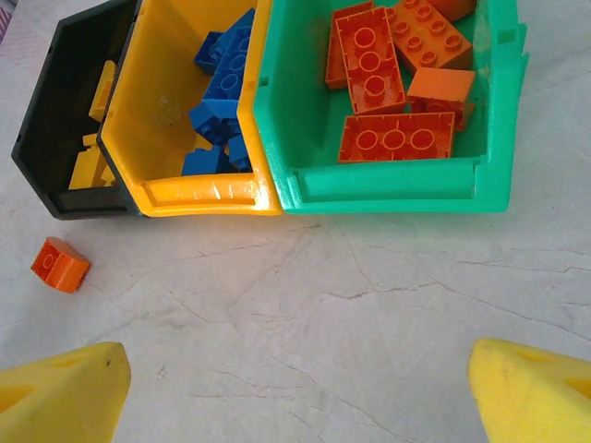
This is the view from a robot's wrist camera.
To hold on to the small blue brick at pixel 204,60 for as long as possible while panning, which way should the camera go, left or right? Left.
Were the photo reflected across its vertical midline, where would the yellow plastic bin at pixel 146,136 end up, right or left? Right.
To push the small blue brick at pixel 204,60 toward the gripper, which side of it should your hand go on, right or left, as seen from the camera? Left.
